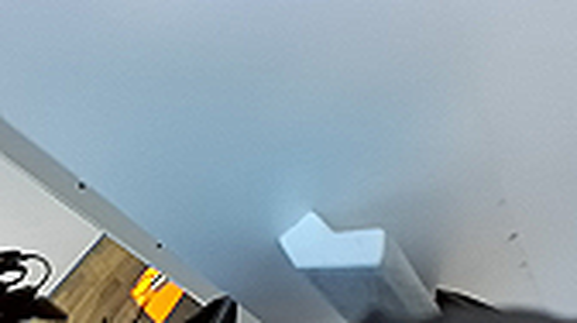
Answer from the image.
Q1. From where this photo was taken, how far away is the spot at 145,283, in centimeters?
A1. 211.7cm

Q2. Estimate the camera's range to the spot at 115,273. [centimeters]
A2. 246.5cm

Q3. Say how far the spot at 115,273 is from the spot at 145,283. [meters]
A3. 0.543m

